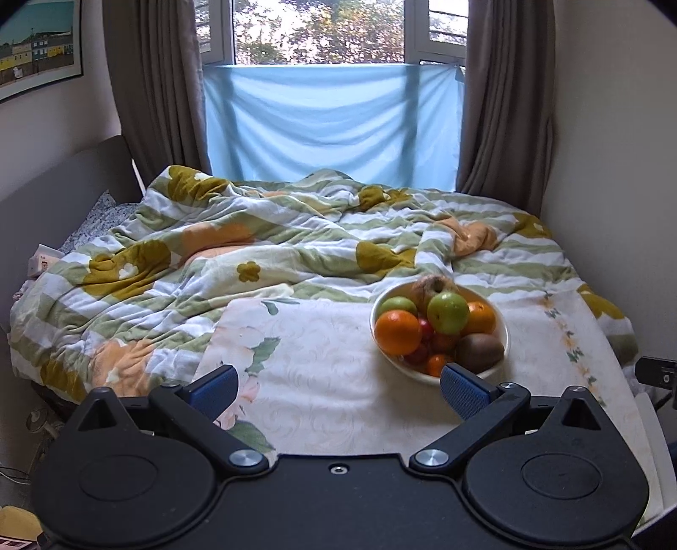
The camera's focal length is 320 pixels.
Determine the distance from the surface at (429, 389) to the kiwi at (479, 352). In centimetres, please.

7.7 cm

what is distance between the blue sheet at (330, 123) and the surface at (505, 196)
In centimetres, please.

95.0 cm

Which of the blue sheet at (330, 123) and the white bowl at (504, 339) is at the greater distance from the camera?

the blue sheet

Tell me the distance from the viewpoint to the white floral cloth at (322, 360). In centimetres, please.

40.8 cm

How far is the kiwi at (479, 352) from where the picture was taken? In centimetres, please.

35.5 cm

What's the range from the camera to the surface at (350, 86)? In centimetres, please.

126.4 cm

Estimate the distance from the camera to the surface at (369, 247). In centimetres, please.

86.4 cm

